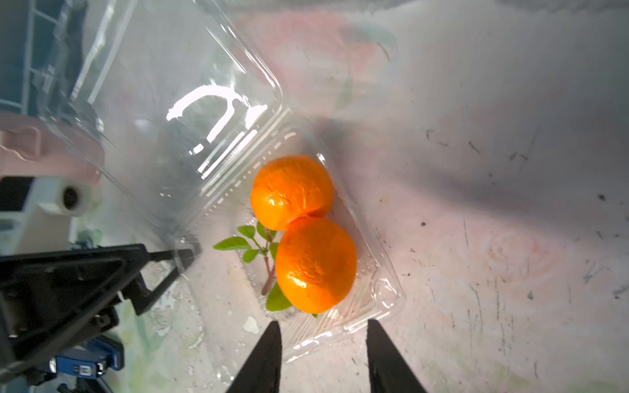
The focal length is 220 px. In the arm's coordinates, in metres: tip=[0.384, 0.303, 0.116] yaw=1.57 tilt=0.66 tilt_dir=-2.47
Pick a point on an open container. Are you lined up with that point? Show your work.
Open container: at (384, 293)
Going straight down, the gripper lands at: (370, 272)
Offset right in the picture ≈ 0.011 m
Offset up in the picture ≈ -0.014 m
Picture right, in the arm's axes = (cos(yaw), sin(yaw)) = (cos(1.57), sin(1.57)) = (0.001, 1.000)
Picture up, in the arm's axes = (-sin(yaw), cos(yaw)) = (-1.000, 0.001)
Move = offset right · picture right + offset up · picture up = 0.011 · (0.001, 1.000) + (-0.014) · (-1.000, 0.001) = (0.014, 0.011) m
New position = tip + move = (0.384, 0.303) + (0.014, 0.011) = (0.398, 0.314) m
Distance to move = √(0.014² + 0.011²) = 0.018 m
Lined up (within 0.02 m)? 0.018 < 0.02, so yes
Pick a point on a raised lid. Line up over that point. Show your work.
Raised lid: at (191, 102)
Going straight down, the gripper lands at: (370, 272)
Offset right in the picture ≈ -0.226 m
Offset up in the picture ≈ 0.176 m
Picture right, in the arm's axes = (cos(yaw), sin(yaw)) = (cos(1.57), sin(1.57)) = (0.001, 1.000)
Picture up, in the arm's axes = (-sin(yaw), cos(yaw)) = (-1.000, 0.001)
Move = offset right · picture right + offset up · picture up = -0.226 · (0.001, 1.000) + 0.176 · (-1.000, 0.001) = (-0.176, -0.226) m
New position = tip + move = (0.384, 0.303) + (-0.176, -0.226) = (0.208, 0.077) m
Distance to move = √((-0.176)² + (-0.226)²) = 0.286 m
Lined up to begin with (within 0.02 m)? 0.286 ≥ 0.02, so no
